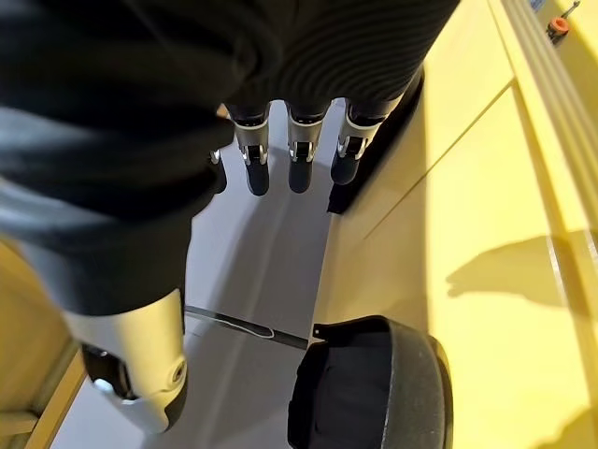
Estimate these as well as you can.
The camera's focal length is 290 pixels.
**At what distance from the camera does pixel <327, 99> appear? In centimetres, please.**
Approximately 8.9 cm

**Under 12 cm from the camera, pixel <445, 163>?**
Nope

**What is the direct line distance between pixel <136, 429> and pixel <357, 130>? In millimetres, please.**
Approximately 620 mm

